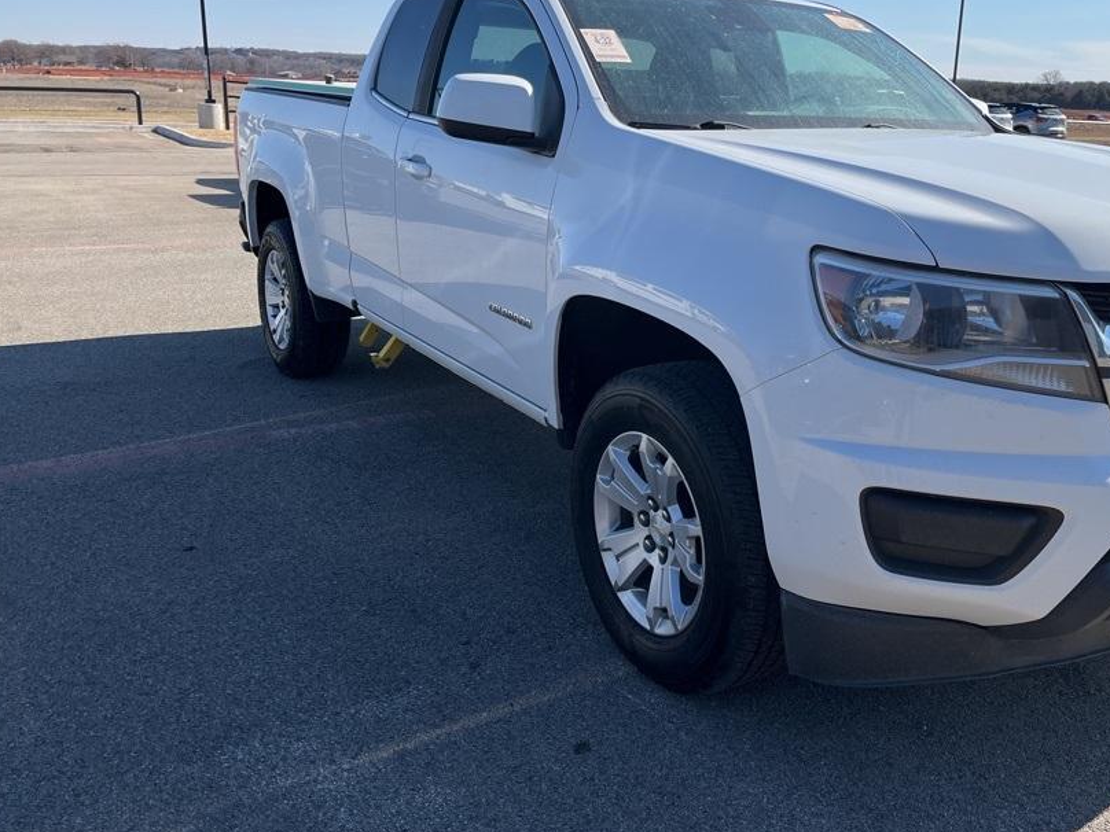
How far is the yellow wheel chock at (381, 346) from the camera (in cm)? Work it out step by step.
Edges: (360, 333), (399, 356)
Physical span ~ 21.9 cm
Span in the image = sqrt((399 - 360)**2 + (356 - 333)**2) = 45 px
Focal length ~ 1110 px
Distance = focal length * physical span / span in the image = 1110 * 21.9 / 45 = 540.2 cm
